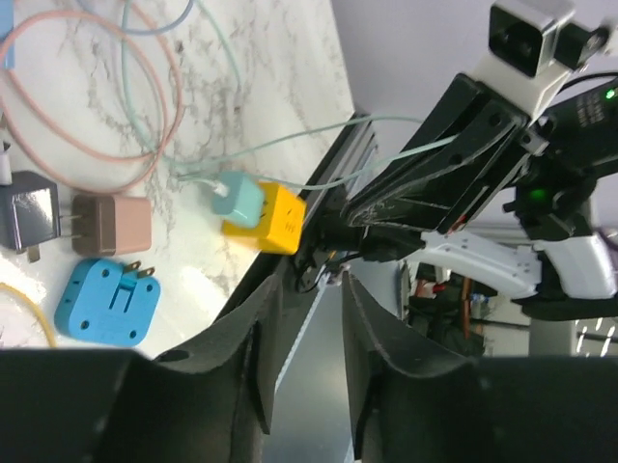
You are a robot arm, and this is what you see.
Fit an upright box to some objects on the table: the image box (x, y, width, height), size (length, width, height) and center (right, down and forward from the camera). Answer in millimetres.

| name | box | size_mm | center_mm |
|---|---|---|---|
| brown charger plug | [71, 194, 81, 63] | [43, 39, 28] | [-139, -5, 265] |

